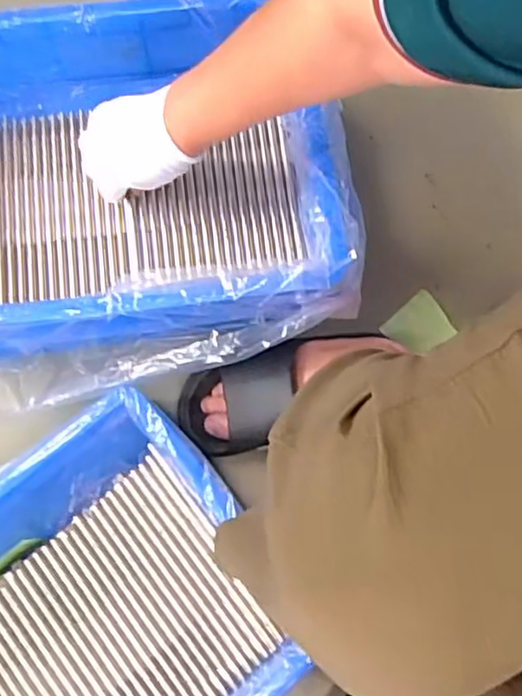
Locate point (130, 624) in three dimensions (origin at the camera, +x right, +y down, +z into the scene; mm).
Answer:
(-128, 264, 655)

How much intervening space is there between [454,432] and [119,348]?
40.4 cm

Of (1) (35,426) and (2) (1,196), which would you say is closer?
(2) (1,196)

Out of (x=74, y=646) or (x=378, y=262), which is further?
(x=378, y=262)

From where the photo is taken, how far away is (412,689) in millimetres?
305

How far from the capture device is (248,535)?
1.390 ft

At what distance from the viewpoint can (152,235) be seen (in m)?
0.623

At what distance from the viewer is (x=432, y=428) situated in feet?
1.026

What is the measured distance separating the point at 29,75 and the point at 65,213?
6.16 inches

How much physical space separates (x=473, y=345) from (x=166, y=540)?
1.407 ft

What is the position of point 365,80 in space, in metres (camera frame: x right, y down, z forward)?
(0.064, -0.164, 0.381)

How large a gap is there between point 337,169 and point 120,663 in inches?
19.94

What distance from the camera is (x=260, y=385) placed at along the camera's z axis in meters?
0.674

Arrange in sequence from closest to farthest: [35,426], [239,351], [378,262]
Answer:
[239,351], [35,426], [378,262]

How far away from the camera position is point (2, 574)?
25.41 inches

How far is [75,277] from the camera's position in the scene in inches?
24.34

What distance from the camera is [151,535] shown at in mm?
668

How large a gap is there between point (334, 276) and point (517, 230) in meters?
0.319

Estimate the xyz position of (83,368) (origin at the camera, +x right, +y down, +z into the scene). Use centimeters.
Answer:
(-17.8, 1.9, 64.2)

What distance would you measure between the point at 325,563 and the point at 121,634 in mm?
426

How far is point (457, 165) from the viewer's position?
2.478 ft

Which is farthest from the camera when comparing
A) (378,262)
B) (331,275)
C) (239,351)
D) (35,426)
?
(378,262)

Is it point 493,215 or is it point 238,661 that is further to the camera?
point 493,215
